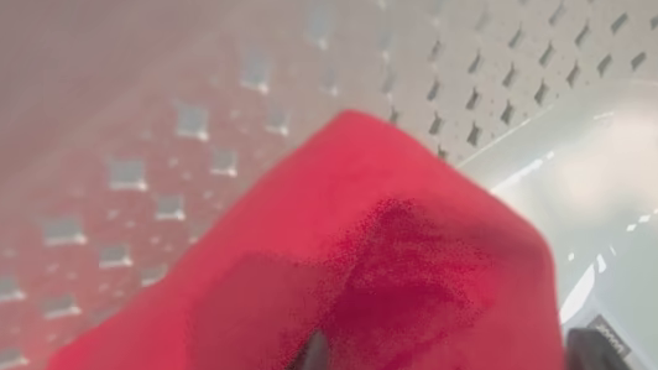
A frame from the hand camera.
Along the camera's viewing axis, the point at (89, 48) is 11.1 centimeters out.
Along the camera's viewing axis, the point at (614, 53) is 17.9 centimeters out.
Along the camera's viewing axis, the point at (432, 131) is 18.8 centimeters out.
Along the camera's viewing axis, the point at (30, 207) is 12.4 centimeters out.
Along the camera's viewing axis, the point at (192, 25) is 12.1 centimeters out.
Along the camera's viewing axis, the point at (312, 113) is 15.7 centimeters out.
